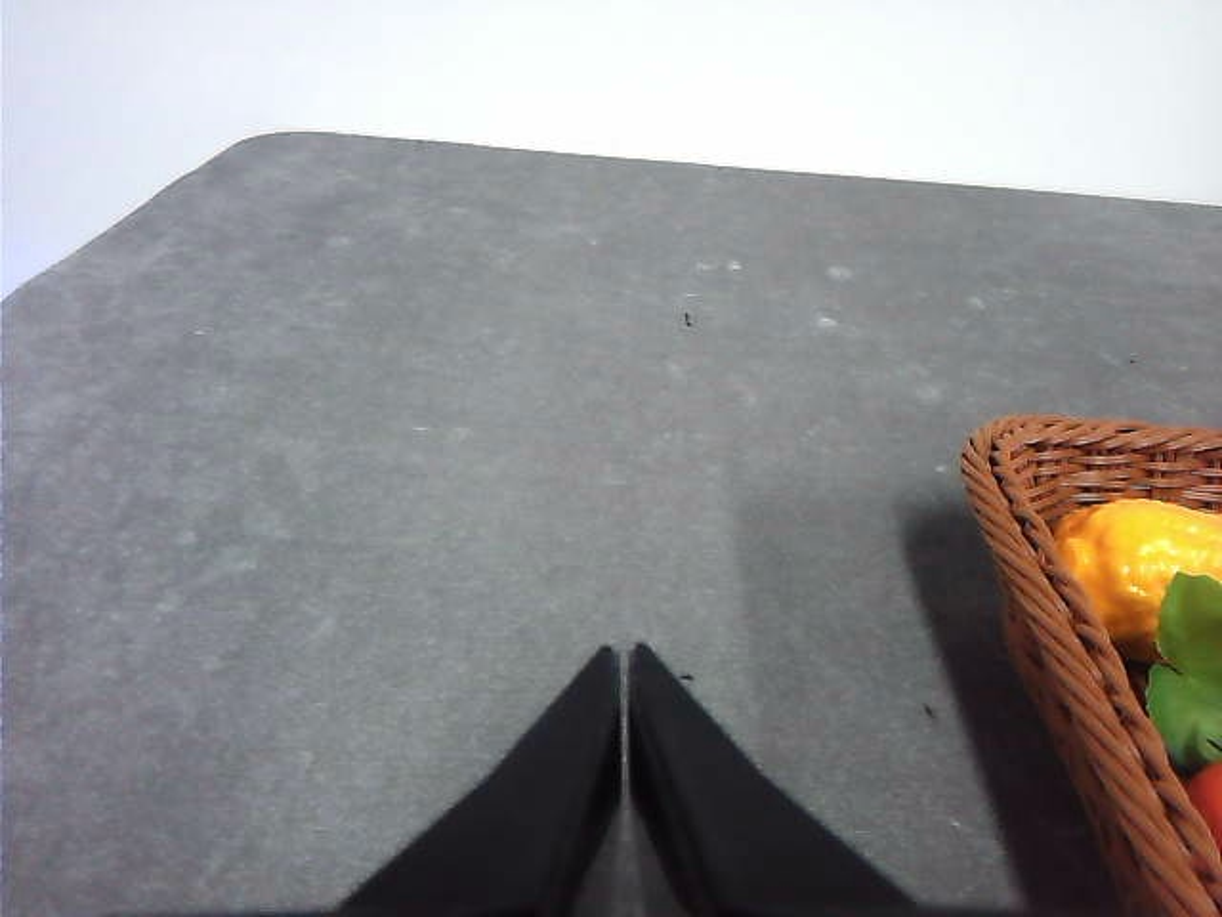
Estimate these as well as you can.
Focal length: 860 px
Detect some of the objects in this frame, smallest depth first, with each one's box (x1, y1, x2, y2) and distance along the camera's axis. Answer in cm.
- yellow bell pepper: [1054, 499, 1222, 661]; 24.7 cm
- brown wicker basket: [962, 415, 1222, 917]; 28.1 cm

